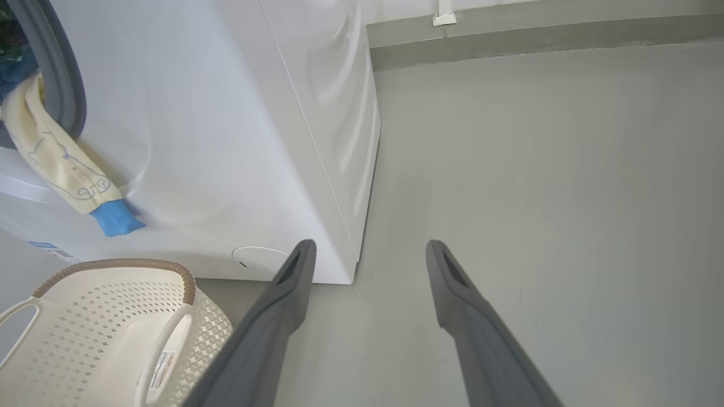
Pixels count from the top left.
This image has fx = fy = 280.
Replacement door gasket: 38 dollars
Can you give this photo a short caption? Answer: Laundry hangs from a white machine above a cream basket as a gripper waits nearby.
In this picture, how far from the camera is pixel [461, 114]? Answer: 0.630 m or so.
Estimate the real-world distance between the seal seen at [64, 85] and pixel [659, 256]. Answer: Somewhere around 0.671 m.
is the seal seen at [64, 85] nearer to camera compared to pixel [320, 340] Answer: Yes
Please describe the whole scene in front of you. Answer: A white front-loading laundry machine stands on a plain grey floor, with a pale yellow and blue piece of fabric hanging out of its round opening. A cream plastic basket with a brown rim sits in front of it at the lower left. Two dark gripper fingers reach in from the bottom of the view.
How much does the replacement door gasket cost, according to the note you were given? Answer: The replacement door gasket costs 38 dollars.
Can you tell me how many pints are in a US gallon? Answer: There are 8 US pints in a US gallon.
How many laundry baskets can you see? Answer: I can see one laundry basket.
